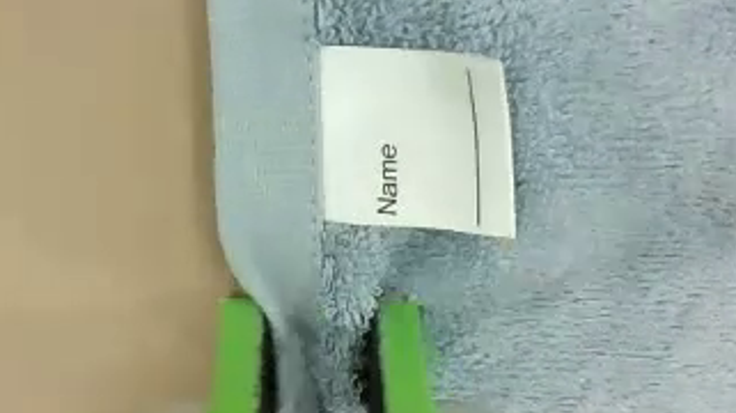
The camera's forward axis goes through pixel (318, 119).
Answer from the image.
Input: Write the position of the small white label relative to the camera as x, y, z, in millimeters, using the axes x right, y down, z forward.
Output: [16, 0, 139]
